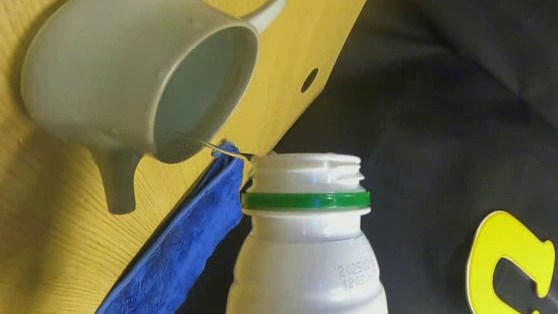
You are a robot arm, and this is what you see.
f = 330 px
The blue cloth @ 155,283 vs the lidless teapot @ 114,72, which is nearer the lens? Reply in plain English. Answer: The lidless teapot is closest.
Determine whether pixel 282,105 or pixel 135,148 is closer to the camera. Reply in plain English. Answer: Looks like pixel 135,148.
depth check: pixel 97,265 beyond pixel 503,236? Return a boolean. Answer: false
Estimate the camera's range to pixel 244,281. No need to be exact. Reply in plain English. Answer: About 8 cm.
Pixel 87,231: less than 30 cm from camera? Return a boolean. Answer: true
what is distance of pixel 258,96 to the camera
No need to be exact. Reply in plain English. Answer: Approximately 40 cm.
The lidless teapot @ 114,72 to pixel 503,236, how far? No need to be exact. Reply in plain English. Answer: My estimate is 73 cm.
